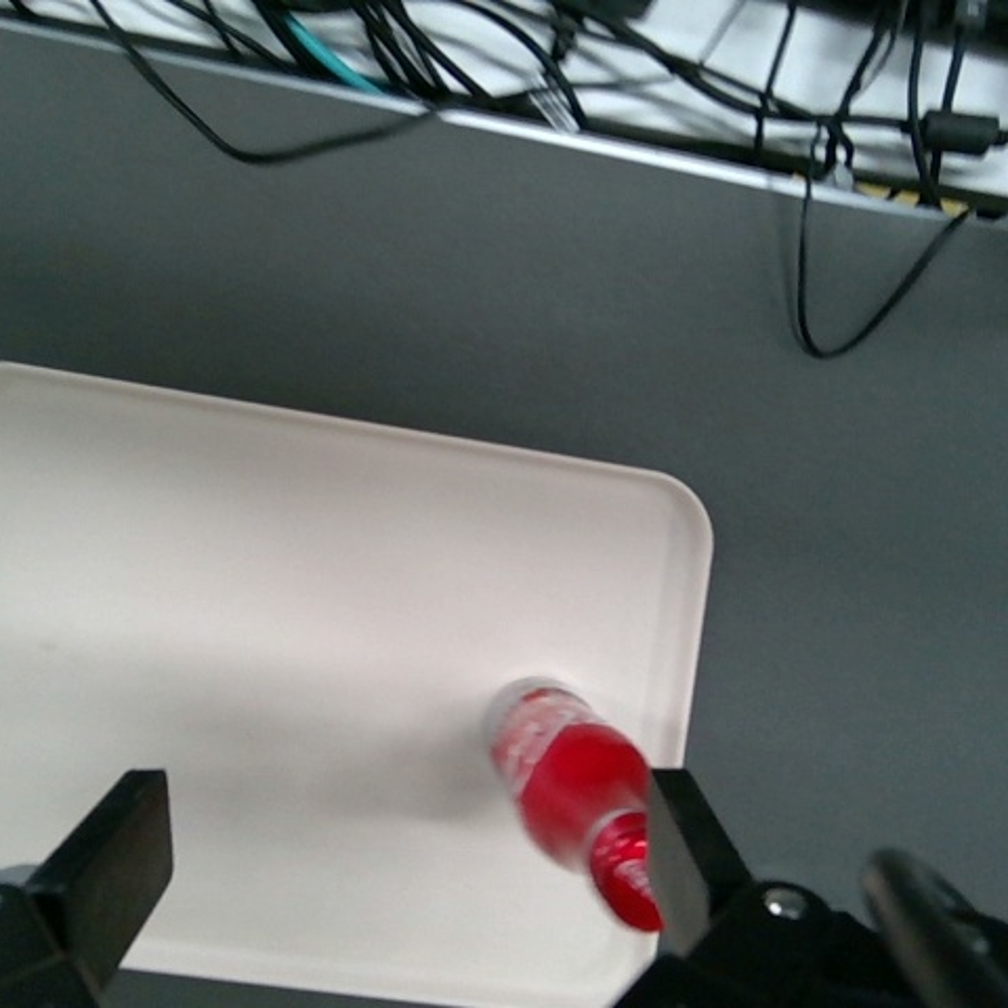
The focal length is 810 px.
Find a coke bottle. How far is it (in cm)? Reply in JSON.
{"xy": [563, 782], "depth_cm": 26.9}
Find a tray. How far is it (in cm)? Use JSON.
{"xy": [192, 628], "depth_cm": 38.2}
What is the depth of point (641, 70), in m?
0.419
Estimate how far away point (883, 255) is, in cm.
42.2
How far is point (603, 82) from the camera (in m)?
0.417
